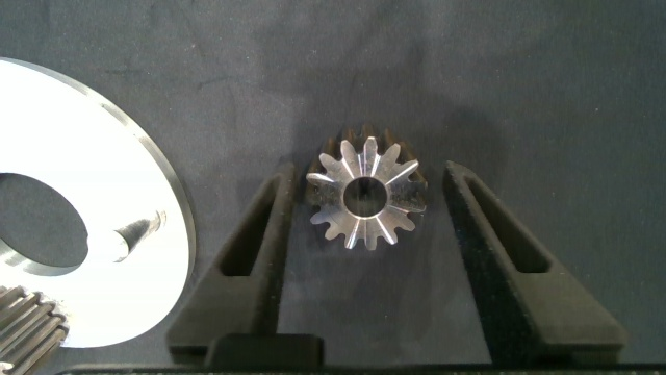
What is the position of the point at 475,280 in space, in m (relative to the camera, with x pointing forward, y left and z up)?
(0.095, -0.039, -0.026)

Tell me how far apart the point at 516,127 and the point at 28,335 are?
221 mm

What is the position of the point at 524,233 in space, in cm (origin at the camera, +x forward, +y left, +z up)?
(8.7, -4.8, -1.2)

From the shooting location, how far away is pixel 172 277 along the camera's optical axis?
0.489 feet

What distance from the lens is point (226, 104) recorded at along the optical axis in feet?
0.421

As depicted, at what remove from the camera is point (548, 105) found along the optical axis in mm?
124

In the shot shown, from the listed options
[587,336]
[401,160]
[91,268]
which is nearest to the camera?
[587,336]

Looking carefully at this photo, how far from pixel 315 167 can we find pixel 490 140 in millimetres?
69

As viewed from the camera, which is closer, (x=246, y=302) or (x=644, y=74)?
(x=246, y=302)

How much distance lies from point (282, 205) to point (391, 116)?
0.056 m

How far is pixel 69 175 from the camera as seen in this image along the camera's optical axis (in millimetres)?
134

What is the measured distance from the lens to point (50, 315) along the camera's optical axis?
15.9 cm

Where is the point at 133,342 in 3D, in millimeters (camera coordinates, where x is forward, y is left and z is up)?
(173, 106, -80)

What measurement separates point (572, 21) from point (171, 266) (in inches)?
7.11

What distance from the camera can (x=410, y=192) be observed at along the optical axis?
0.113 meters

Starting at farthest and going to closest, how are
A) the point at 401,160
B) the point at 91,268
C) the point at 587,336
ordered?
1. the point at 91,268
2. the point at 401,160
3. the point at 587,336

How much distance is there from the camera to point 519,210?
14.0 centimetres

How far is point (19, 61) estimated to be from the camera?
4.82 inches

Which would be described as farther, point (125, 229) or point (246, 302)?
point (125, 229)

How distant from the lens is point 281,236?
0.295 ft

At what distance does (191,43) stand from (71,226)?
3.98 inches

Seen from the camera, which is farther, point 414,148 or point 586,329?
point 414,148

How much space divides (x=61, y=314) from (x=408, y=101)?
18.5 cm
